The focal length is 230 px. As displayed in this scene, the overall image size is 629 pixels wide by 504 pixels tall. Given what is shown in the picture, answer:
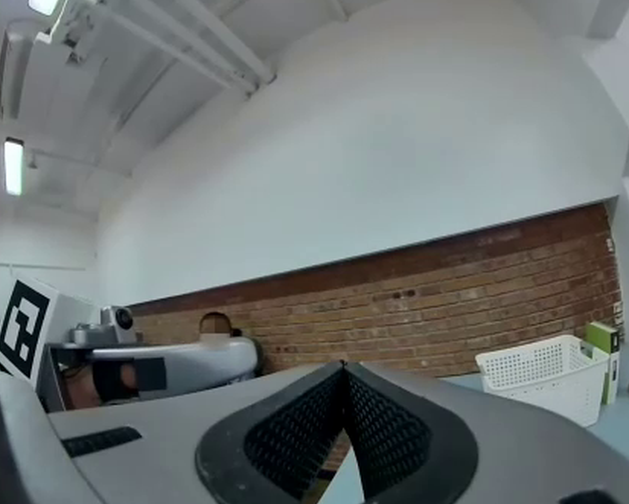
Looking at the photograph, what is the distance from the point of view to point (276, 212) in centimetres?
129.3

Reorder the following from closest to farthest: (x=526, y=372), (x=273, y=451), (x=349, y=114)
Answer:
1. (x=273, y=451)
2. (x=526, y=372)
3. (x=349, y=114)

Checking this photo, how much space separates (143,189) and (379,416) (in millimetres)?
2990

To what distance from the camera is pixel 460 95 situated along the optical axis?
0.842 meters

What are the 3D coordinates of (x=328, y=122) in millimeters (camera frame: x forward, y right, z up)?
(1178, 63, 723)

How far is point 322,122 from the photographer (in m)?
1.197

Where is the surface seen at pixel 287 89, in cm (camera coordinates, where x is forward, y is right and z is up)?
(135.4, -20.9, 108.8)

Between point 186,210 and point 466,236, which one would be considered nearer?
point 466,236

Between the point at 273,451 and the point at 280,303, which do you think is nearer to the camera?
the point at 273,451

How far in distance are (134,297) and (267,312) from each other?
1795 mm

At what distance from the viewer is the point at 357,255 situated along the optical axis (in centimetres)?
105.1

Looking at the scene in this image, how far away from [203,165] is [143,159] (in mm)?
1421

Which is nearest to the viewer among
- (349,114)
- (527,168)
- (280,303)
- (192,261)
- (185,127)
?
(527,168)

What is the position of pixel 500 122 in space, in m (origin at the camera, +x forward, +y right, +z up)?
(0.753, 0.825, 0.595)

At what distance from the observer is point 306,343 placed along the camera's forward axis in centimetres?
131.0

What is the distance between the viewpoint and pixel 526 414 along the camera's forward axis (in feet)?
0.146

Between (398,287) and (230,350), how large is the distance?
1063 millimetres

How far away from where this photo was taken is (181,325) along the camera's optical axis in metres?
1.936

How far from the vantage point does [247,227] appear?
1392mm

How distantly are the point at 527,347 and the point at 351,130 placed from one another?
124.2cm

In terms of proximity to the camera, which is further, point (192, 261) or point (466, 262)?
point (192, 261)

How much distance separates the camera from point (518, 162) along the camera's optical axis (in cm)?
71.6

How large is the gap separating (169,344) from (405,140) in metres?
2.600
